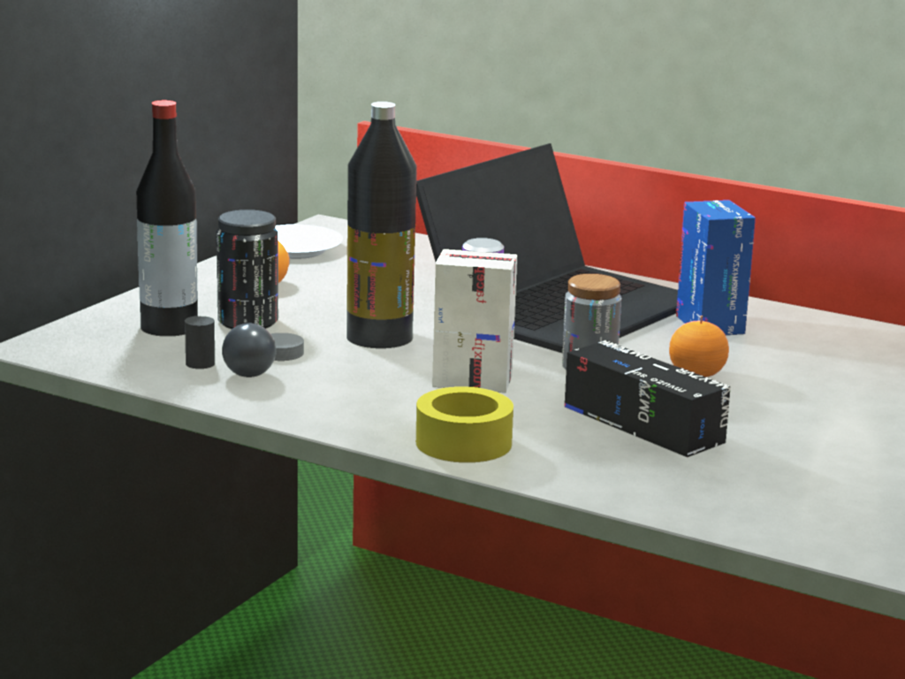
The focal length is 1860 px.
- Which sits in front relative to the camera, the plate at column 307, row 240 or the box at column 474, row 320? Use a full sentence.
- The plate at column 307, row 240 and the box at column 474, row 320 differ in depth, and the closer of them is the box.
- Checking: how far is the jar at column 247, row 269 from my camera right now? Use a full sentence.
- The image puts the jar at column 247, row 269 at a depth of 2.42 meters.
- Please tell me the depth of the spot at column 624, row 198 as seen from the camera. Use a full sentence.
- The image puts the spot at column 624, row 198 at a depth of 2.85 meters.
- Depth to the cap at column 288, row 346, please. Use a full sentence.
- From the viewpoint of this photo, the cap at column 288, row 346 is 2.35 meters away.
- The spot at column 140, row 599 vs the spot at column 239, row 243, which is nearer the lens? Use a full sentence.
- Between the spot at column 140, row 599 and the spot at column 239, row 243, the one closer to the camera is the spot at column 239, row 243.
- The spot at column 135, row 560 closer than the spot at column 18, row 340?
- no
